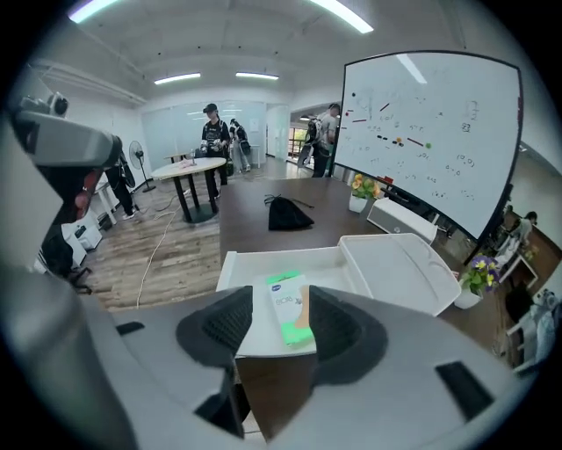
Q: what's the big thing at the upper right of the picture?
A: it's a whiteboard with writing and small magnets on it.
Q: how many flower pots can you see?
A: two flower pots
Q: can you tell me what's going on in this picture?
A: a gripper is held over an open white box with a green and white packet in it, on a dark table in a room with a whiteboard and a few people in the background.
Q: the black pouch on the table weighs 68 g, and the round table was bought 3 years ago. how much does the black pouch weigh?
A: the black pouch weighs 68 g.
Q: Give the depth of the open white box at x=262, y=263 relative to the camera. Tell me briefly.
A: Depth: 0.25 meters.
